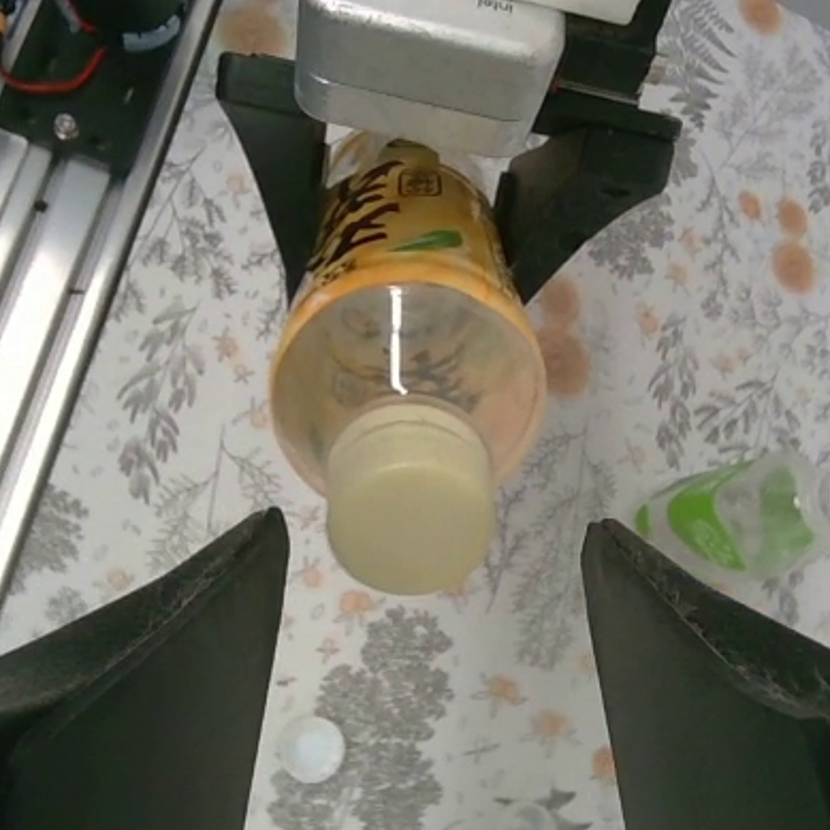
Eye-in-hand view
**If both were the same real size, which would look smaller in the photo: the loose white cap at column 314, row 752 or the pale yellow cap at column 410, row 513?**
the loose white cap

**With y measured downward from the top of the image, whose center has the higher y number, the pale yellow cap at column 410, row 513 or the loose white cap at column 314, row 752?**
the loose white cap

